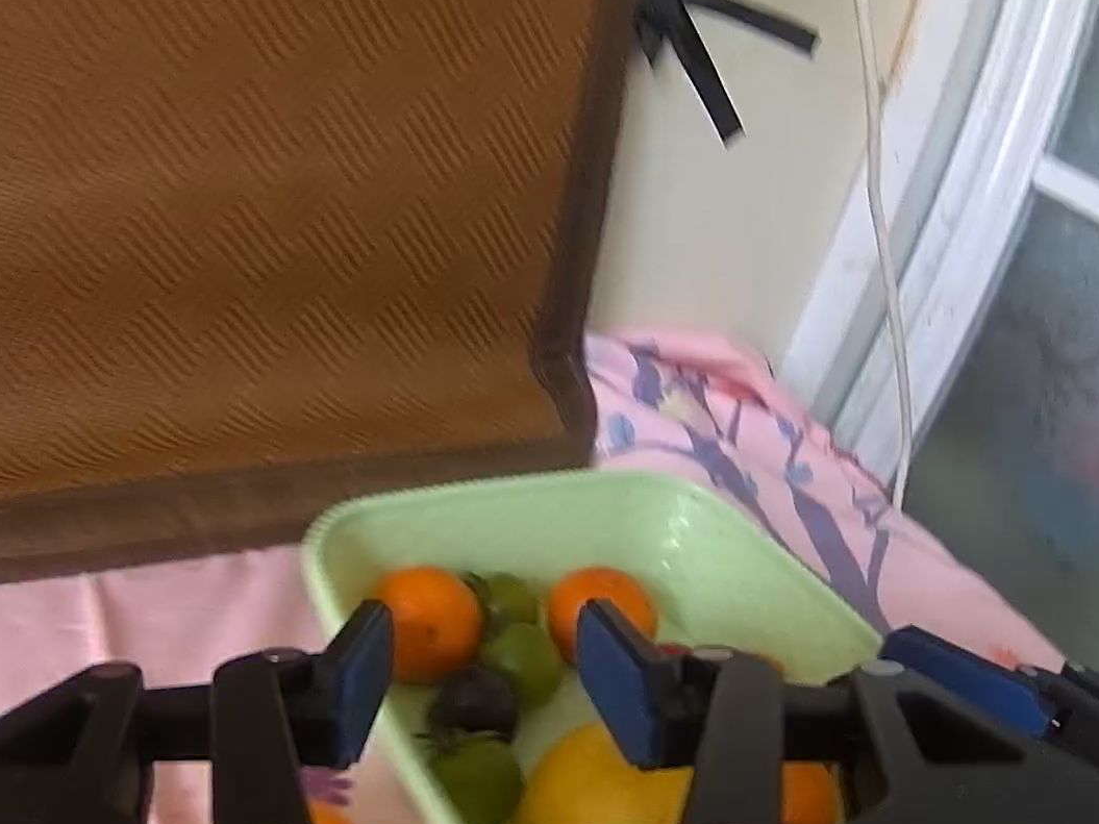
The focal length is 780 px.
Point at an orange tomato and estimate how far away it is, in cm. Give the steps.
Location: (433, 606)
Edges: (420, 567), (445, 676)
Span in pixels = √((445 - 420)² + (676 - 567)²) = 112 px
Real span ≈ 3.6 cm
Distance from the camera = focal length × real span / span in pixels = 780 × 3.6 / 112 = 25.1 cm
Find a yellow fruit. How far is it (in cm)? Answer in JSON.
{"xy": [583, 785], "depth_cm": 17.2}
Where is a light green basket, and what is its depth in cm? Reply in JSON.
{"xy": [712, 569], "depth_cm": 30.0}
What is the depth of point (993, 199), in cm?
44.7
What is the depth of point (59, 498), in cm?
27.6
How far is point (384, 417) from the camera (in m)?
0.377
